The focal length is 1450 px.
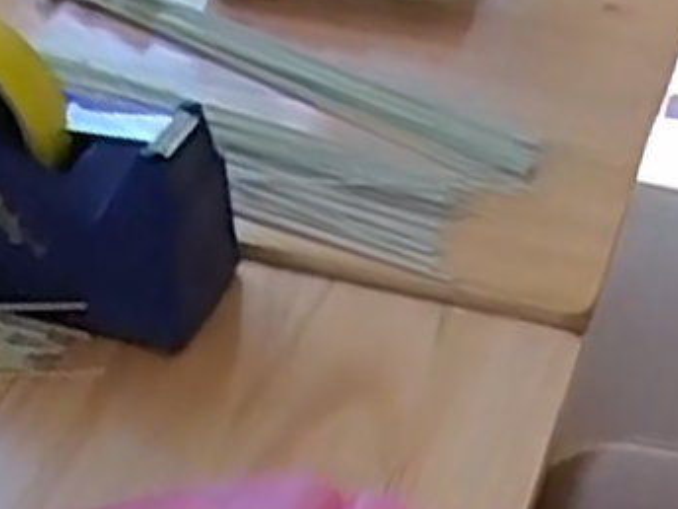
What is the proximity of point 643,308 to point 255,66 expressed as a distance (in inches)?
29.52

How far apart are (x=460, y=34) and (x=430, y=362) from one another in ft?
0.841

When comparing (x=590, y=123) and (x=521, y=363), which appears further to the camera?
(x=590, y=123)

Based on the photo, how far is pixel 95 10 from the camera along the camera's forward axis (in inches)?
33.33

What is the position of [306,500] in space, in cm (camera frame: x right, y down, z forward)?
(-1.3, 9.6, 56.3)

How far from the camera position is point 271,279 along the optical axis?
68.6 cm

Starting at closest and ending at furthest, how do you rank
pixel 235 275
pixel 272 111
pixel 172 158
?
pixel 172 158, pixel 235 275, pixel 272 111

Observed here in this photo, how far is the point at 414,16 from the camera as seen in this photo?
2.701 ft

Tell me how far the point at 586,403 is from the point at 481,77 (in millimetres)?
658

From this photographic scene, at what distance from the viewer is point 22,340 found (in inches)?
24.67

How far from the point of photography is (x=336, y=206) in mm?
709

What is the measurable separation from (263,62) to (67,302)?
22.4 cm

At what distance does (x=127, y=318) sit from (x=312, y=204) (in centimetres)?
11.8

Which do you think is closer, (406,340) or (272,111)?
(406,340)

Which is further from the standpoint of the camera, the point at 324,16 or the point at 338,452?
the point at 324,16

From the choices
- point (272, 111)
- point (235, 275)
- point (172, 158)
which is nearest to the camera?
point (172, 158)

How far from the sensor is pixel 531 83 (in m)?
0.796

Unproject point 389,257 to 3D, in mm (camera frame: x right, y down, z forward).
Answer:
(23, 1, 679)

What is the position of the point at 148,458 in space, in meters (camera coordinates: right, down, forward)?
(-0.082, 0.088, 0.620)

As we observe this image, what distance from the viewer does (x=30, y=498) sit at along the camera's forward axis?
24.14 inches

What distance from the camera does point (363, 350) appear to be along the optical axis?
651 millimetres

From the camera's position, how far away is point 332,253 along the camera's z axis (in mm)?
686

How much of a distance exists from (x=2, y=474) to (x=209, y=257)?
5.26 inches
